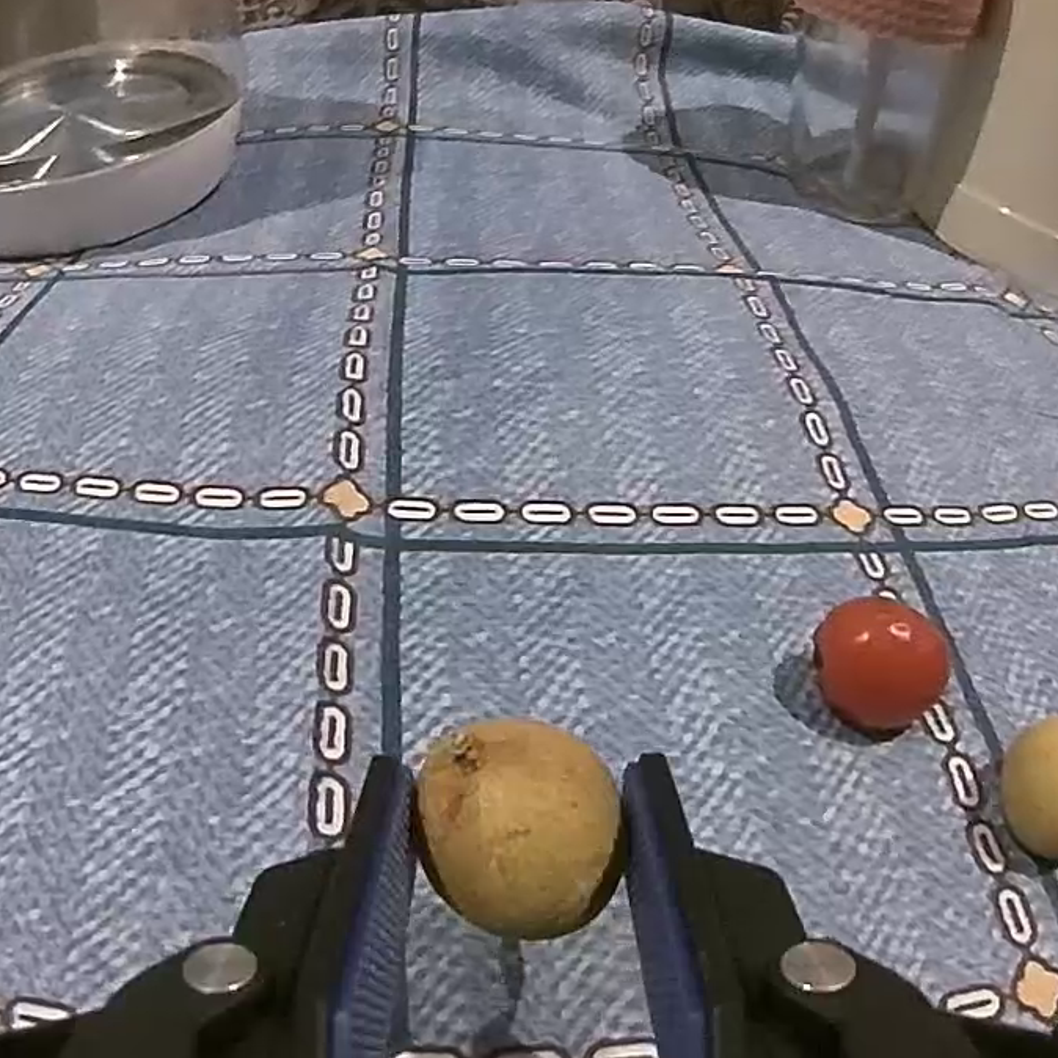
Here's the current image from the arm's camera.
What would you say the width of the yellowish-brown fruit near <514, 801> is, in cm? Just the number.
2.3
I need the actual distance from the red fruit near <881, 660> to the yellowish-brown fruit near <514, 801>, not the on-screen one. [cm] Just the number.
10.1
